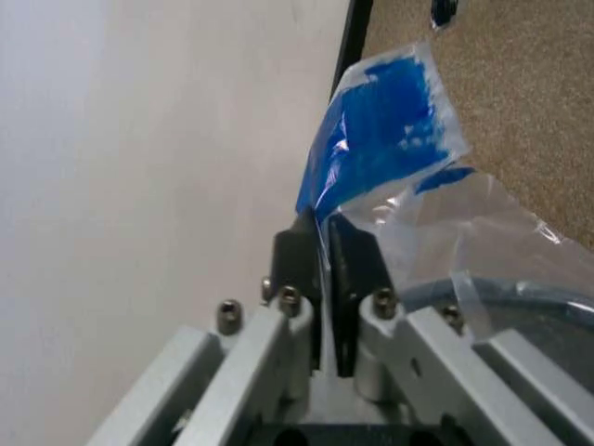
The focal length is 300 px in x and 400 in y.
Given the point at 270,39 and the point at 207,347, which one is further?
the point at 270,39

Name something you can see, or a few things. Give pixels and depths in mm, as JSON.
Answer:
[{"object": "garbage bag", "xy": [391, 131], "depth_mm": 145}]

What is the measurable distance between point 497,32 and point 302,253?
1.414 ft

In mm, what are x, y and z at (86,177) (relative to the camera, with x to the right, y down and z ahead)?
(-202, -36, 289)

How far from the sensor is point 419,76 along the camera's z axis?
14.9 cm

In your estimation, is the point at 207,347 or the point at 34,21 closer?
the point at 207,347

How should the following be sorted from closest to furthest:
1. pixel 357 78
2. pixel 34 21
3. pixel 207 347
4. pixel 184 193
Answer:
pixel 207 347 < pixel 357 78 < pixel 34 21 < pixel 184 193

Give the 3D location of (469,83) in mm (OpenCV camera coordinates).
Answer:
(236, -147, 403)

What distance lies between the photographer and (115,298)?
31.8 centimetres

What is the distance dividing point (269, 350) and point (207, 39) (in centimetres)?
35.3

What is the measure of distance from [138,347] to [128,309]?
0.036 metres

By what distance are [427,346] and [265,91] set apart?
1.277ft

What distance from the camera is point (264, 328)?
7.8 cm

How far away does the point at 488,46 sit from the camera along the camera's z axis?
0.393 meters

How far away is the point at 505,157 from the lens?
35.7 centimetres

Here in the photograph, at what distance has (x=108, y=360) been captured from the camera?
0.319 meters

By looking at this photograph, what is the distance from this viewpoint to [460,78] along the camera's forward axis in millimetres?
412

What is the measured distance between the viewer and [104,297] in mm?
311
